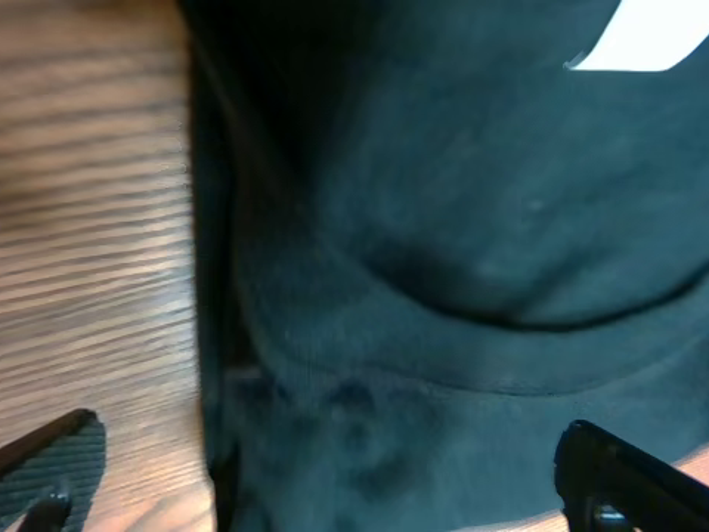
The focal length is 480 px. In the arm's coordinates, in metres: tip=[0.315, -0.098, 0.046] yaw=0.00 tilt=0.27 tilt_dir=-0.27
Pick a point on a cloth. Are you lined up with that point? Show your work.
Cloth: at (501, 231)
Where the gripper would land: (284, 298)
Error right in the picture ≈ 0.070 m
Error up in the picture ≈ 0.011 m
Picture right, in the arm's axes = (cos(yaw), sin(yaw)) = (cos(0.00), sin(0.00)) = (1.000, 0.000)
Picture up, in the arm's axes = (-sin(yaw), cos(yaw)) = (0.000, 1.000)
Move = error right × picture right + error up × picture up = 0.070 × (1.000, 0.000) + 0.011 × (0.000, 1.000) = (0.070, 0.011) m
Goal = tip + move = (0.315, -0.098) + (0.070, 0.011) = (0.385, -0.087) m
Length of the move = √(0.070² + 0.011²) = 0.071 m
Lined up (within 0.02 m)? 0.071 ≥ 0.02, so no
